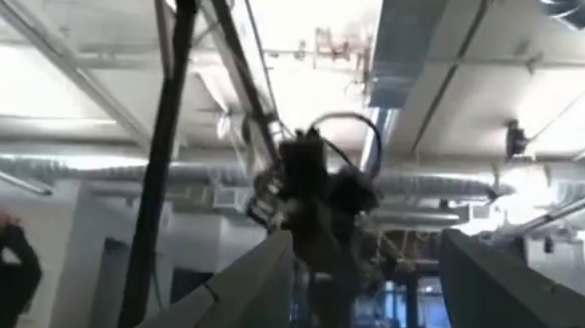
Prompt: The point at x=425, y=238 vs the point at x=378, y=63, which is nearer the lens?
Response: The point at x=378, y=63.

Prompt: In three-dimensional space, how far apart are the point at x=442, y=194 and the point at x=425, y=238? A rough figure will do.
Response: Roughly 0.8 meters.

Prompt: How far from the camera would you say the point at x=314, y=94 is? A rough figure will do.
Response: Roughly 3.6 meters.

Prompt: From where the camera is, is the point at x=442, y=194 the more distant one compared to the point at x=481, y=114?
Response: Yes.

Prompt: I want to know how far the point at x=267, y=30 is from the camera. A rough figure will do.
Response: Roughly 3.0 meters.

